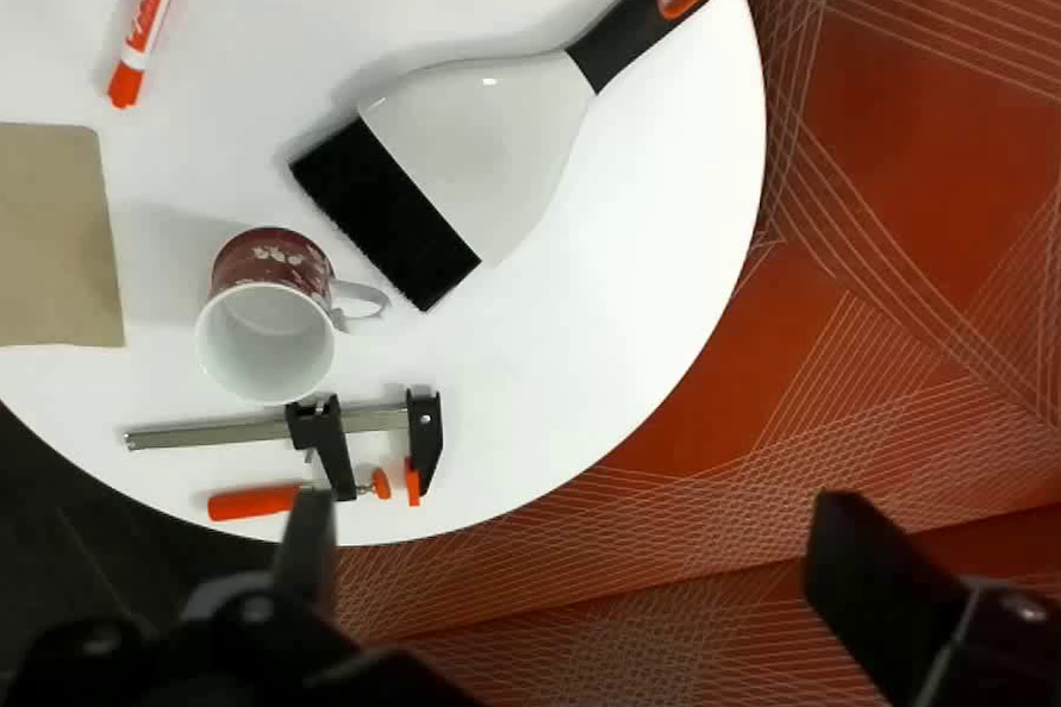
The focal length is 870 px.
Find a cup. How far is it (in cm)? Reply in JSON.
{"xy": [268, 321], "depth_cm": 63.3}
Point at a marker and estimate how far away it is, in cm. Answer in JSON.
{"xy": [141, 42], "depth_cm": 53.6}
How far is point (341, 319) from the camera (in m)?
0.582
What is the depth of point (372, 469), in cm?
75.2
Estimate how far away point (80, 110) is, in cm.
56.9
